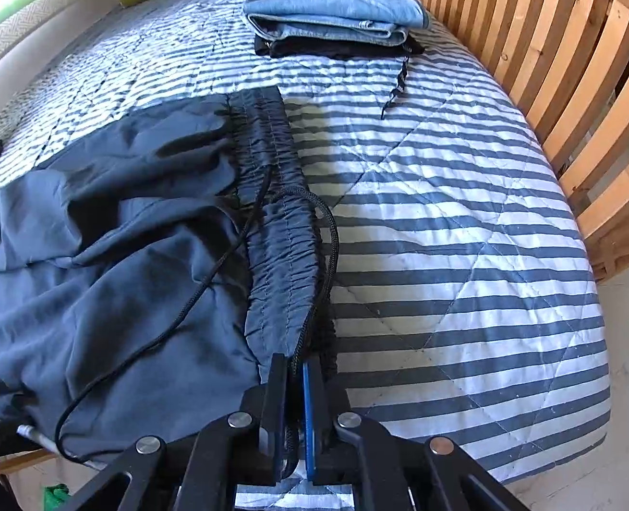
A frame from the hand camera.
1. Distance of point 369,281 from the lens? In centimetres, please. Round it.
It's about 19 centimetres away.
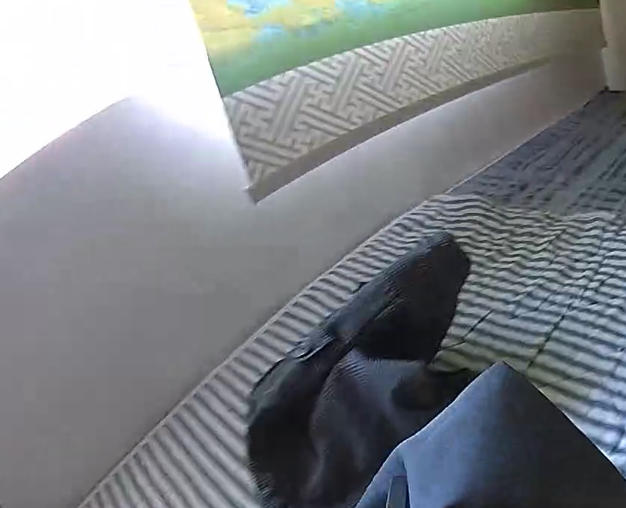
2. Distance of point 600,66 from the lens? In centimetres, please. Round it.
It's about 139 centimetres away.
